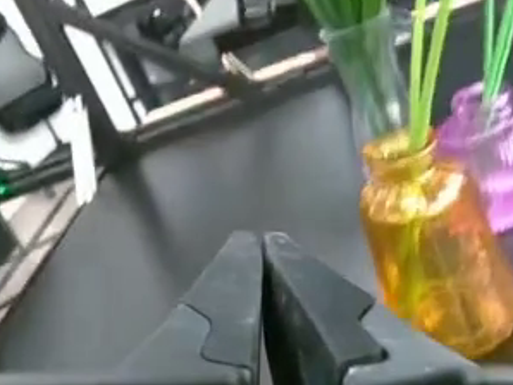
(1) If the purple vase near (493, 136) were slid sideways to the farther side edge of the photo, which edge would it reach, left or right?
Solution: Left.
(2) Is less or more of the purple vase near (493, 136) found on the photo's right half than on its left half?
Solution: More.
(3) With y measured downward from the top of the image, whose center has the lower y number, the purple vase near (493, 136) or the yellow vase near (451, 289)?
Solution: The purple vase.
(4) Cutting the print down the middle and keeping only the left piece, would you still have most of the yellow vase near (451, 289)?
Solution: No.
